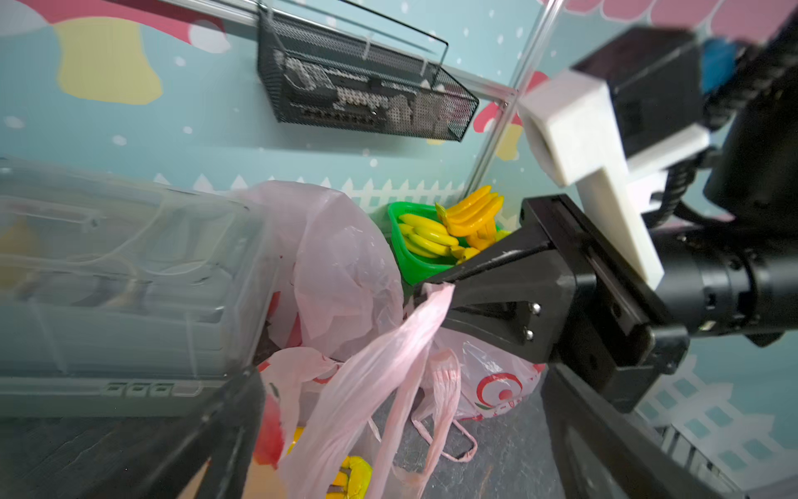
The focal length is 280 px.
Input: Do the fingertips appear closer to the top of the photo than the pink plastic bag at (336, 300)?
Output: no
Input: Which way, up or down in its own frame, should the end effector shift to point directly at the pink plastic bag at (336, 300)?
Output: down
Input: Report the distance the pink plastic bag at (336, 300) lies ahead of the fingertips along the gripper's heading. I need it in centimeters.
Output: 24.5
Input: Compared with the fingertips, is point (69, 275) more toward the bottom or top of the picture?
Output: top
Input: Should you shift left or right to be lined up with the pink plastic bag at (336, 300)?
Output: left
